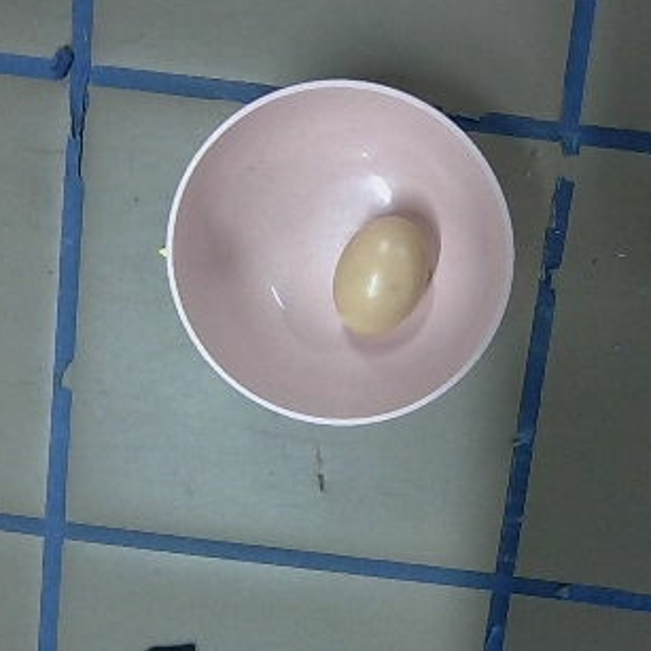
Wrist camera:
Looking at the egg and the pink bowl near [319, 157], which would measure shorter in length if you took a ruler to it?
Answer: The egg.
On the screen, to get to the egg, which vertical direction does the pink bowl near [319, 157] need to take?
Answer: Down.
